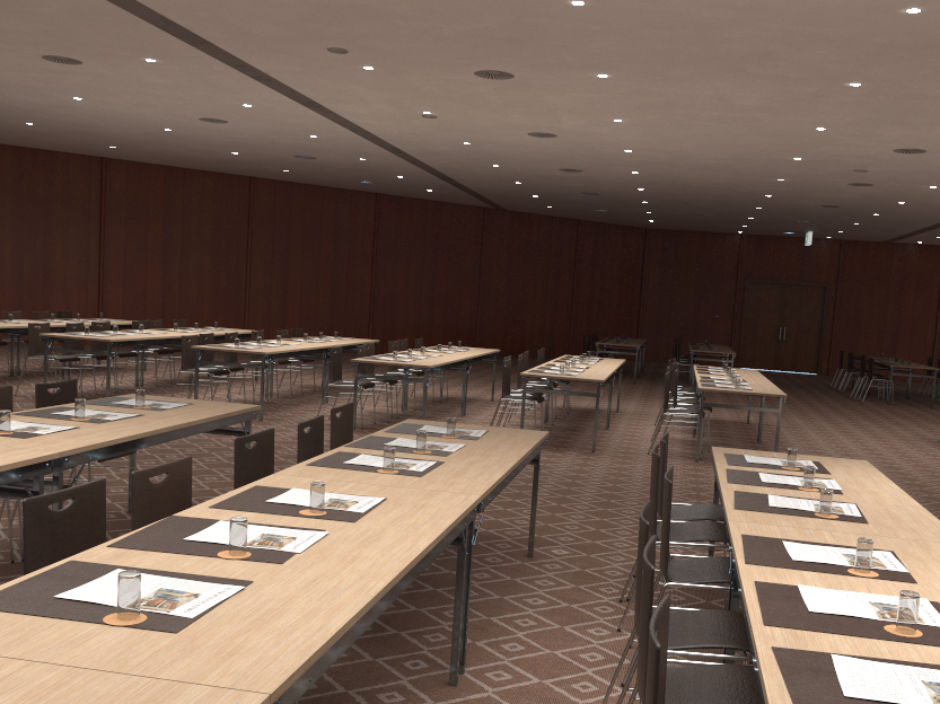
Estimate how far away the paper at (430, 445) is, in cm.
560.3
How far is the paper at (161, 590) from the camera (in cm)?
270.0
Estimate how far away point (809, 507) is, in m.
4.60
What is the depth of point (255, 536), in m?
3.36
